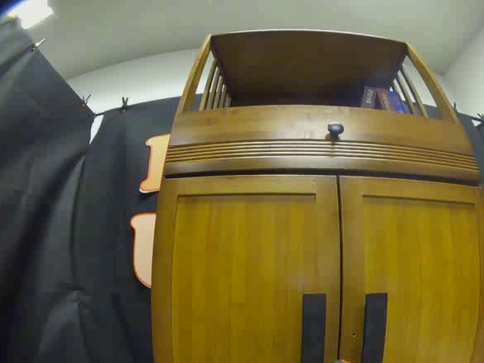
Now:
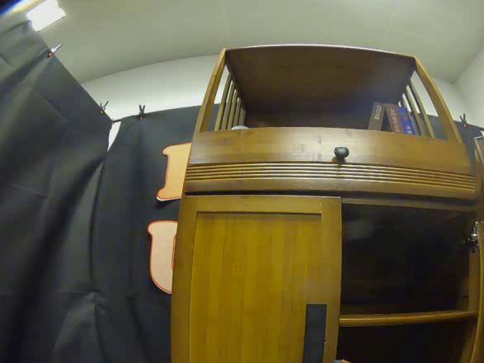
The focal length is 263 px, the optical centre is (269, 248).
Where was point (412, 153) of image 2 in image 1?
[409, 131]
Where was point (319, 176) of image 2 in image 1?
[312, 154]
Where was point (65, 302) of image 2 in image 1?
[48, 302]
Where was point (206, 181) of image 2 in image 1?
[188, 162]
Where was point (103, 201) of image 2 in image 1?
[85, 196]
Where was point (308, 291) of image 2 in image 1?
[304, 280]
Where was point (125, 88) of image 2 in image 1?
[110, 82]
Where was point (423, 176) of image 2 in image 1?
[422, 156]
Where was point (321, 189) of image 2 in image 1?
[314, 167]
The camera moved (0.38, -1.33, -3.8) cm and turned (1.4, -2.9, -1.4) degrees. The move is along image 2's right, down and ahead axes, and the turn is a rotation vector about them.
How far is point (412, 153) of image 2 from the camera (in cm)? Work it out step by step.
In image 1: (409, 131)
Lens distortion: too large to triangulate
Depth by eye ≈ 35.9 cm
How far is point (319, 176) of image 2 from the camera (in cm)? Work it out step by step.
In image 1: (312, 154)
Lens distortion: too large to triangulate
Depth by eye ≈ 37.3 cm
